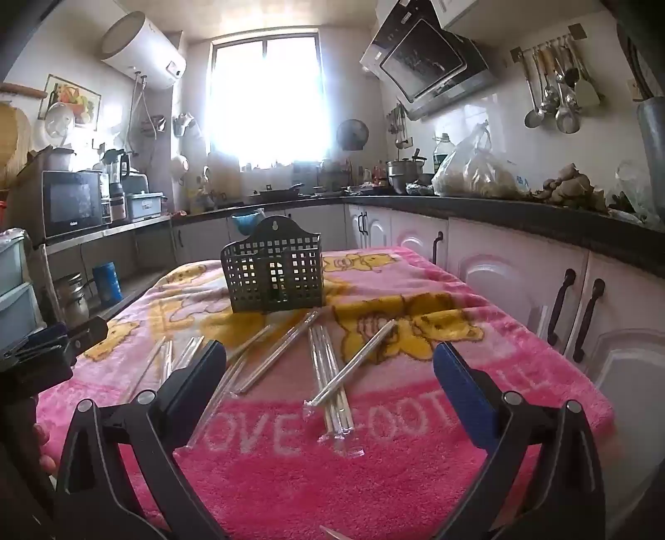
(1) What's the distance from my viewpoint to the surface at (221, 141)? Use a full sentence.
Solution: The distance between the lens and the surface at (221, 141) is 80.4 inches.
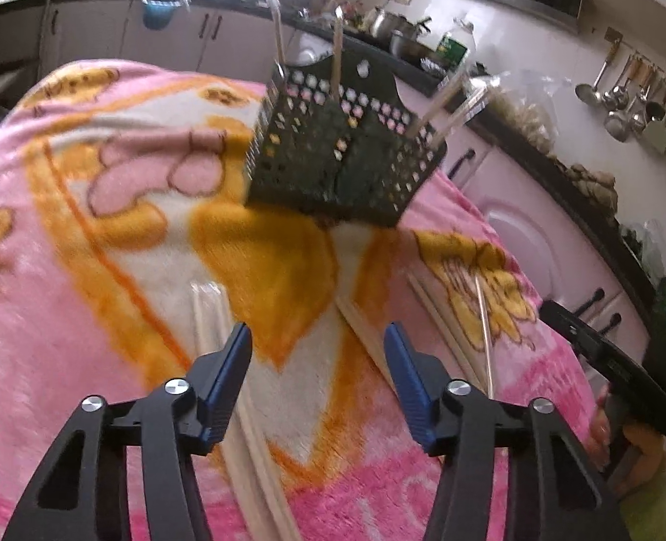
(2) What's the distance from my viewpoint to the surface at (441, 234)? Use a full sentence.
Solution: The distance between the lens and the surface at (441, 234) is 14.0 inches.
